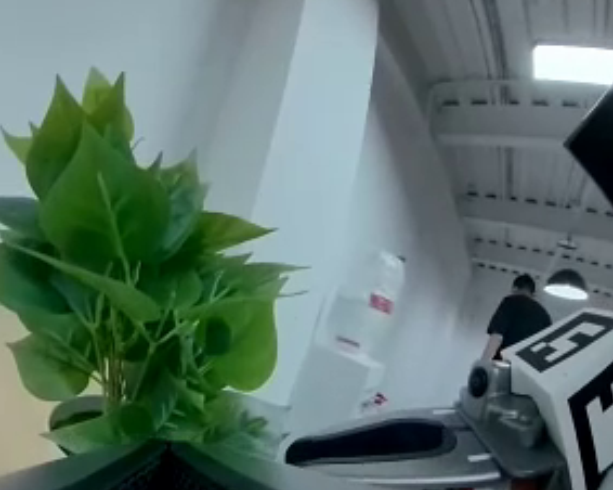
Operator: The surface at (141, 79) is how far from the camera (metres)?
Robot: That's 0.783 m.
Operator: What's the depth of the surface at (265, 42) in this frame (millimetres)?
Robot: It's 1038 mm away.
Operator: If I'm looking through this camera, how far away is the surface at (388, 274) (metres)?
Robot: The surface at (388, 274) sits about 1.473 m away.
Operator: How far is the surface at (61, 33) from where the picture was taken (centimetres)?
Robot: Its depth is about 58.0 cm.
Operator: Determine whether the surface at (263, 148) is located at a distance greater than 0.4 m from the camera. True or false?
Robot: true
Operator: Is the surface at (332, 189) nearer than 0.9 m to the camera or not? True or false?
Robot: false
